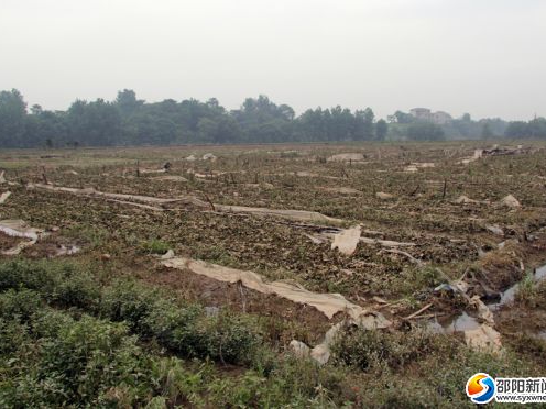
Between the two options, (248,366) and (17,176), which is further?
(17,176)

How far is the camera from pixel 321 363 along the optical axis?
563 cm

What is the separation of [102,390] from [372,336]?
3.33 metres

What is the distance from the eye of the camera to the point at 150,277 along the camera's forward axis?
30.1ft

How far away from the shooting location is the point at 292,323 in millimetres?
6881

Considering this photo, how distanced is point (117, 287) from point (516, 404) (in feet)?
18.6

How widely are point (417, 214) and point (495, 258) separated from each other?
4874 mm

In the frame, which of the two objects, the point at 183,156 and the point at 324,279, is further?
the point at 183,156

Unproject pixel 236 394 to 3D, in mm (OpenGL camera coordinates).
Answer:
(-370, -1924, -4666)

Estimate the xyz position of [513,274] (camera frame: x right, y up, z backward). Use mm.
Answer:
(4892, -1422, -9043)

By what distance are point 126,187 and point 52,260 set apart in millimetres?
12079

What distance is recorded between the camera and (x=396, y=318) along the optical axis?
714 cm

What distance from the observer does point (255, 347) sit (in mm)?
5823

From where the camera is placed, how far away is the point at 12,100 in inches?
3050

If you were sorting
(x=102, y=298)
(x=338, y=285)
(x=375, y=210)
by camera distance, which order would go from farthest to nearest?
1. (x=375, y=210)
2. (x=338, y=285)
3. (x=102, y=298)

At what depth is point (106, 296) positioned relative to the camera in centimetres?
690

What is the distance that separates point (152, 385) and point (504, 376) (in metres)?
3.68

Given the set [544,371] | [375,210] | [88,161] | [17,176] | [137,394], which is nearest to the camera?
[137,394]

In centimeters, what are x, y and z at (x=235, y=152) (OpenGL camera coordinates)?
(-430, 597, -5259)

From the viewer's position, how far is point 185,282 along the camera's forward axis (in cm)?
885

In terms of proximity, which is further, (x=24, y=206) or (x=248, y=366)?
(x=24, y=206)

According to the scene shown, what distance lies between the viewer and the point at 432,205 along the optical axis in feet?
52.3

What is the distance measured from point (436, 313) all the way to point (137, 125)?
79.1 metres
